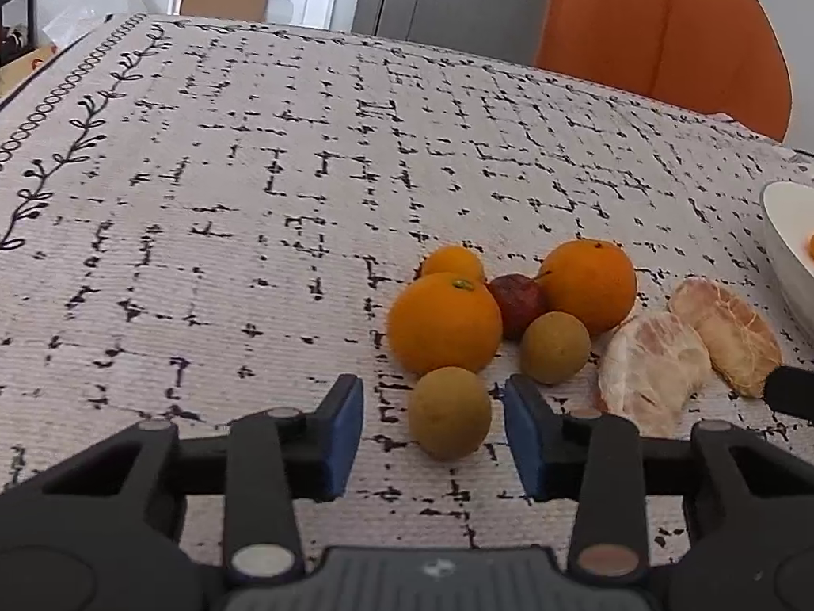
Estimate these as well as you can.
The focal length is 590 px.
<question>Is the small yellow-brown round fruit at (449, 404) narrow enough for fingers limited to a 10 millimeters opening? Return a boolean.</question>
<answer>False</answer>
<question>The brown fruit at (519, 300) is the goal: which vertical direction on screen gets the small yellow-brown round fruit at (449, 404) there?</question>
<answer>Up.</answer>
